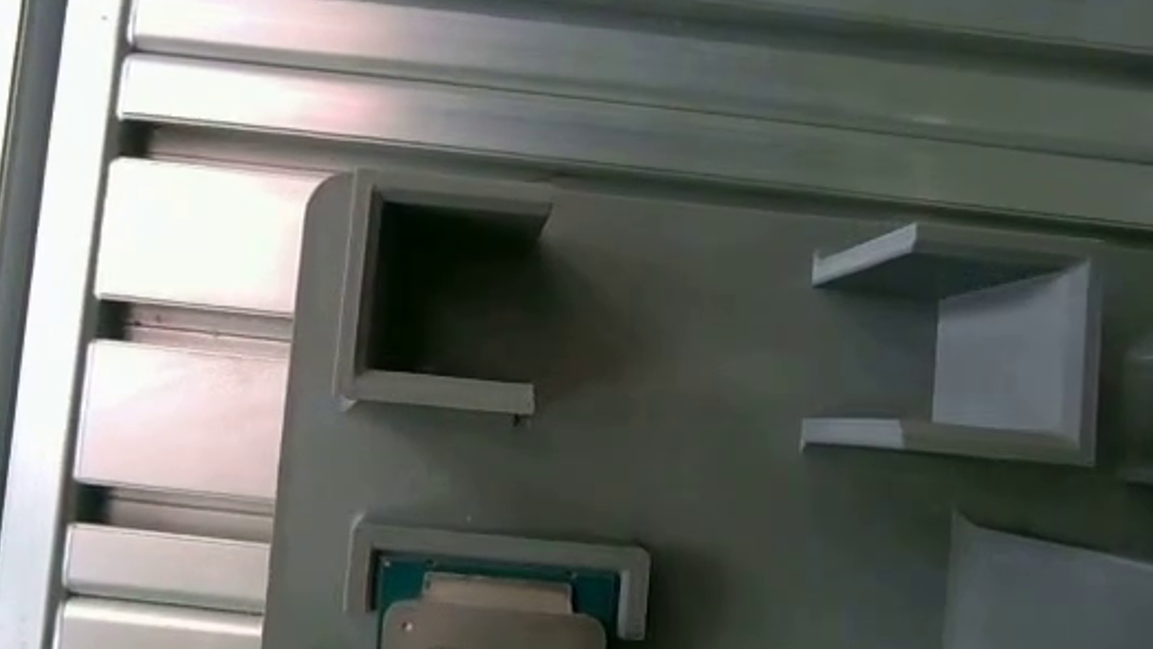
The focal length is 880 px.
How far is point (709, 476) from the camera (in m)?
0.182
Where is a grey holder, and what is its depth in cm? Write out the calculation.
Position in the image: (1013, 304)
Edge pixels: (947, 451), (963, 229)
Span in pixels = √((963 − 947)² + (451 − 229)²) = 223 px
Physical span ≈ 3.7 cm
Distance from the camera = focal length × physical span / span in pixels = 880 × 3.7 / 223 = 14.6 cm
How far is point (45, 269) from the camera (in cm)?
18.9
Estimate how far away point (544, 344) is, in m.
0.183
